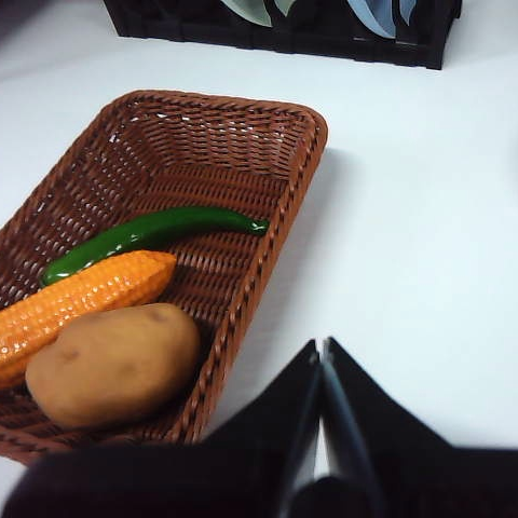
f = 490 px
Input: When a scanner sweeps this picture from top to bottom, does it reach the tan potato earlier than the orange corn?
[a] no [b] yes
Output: a
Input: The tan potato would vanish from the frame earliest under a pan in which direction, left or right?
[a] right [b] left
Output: a
